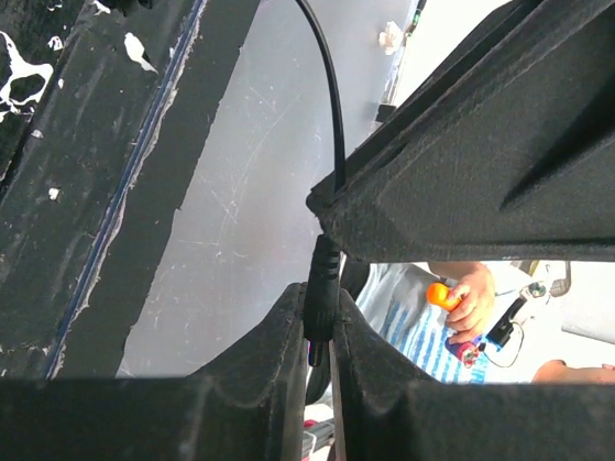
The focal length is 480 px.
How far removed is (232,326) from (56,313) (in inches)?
8.17

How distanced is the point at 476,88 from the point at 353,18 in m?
0.521

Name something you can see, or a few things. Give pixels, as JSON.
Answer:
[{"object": "black cable", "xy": [340, 134]}]

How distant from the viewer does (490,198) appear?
94 mm

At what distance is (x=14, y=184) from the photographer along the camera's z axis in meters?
0.215

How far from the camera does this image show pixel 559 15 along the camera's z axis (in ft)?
0.257

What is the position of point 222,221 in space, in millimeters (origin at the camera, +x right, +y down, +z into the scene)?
(-67, -7, 385)

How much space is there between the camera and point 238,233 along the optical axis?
41.3cm

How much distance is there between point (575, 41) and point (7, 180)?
221mm

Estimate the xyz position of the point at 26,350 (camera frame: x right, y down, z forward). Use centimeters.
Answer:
(-14.1, 6.0, 24.1)

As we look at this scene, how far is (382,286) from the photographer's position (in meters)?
1.052

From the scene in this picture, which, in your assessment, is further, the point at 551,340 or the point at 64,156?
the point at 551,340

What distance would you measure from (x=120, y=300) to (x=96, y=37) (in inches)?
5.86

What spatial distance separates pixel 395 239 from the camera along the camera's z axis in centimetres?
9.6

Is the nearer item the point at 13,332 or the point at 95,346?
the point at 13,332

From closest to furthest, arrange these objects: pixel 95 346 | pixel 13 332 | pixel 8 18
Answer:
pixel 8 18, pixel 13 332, pixel 95 346

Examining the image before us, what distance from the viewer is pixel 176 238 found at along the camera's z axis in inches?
13.08

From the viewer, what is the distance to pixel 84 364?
0.276 metres
